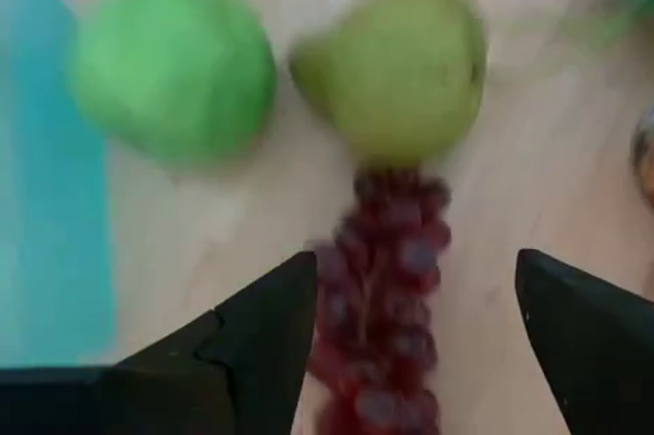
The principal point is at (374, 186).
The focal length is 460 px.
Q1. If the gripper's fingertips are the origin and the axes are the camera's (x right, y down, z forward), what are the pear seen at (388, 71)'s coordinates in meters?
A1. (-0.005, -0.059, 0.050)

